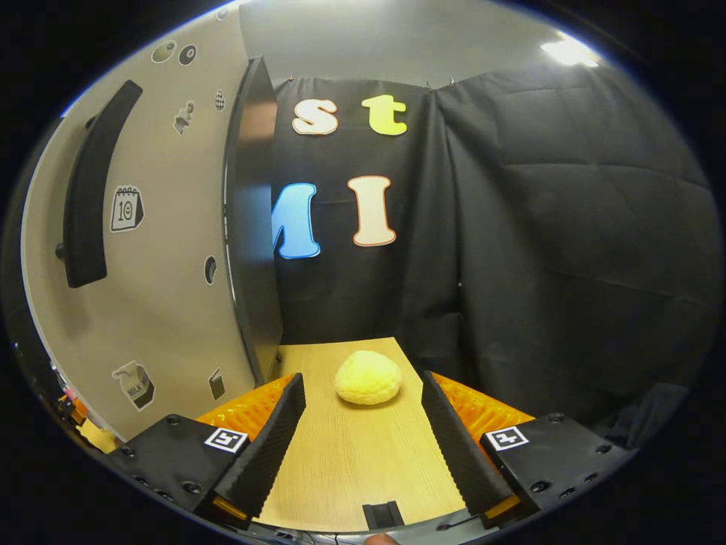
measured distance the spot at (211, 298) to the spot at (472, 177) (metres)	0.867
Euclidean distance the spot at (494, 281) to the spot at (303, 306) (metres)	0.651
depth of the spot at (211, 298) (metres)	0.273
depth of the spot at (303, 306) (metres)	0.791
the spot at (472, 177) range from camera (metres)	0.735
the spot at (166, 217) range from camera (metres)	0.170
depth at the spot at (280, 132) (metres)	0.711
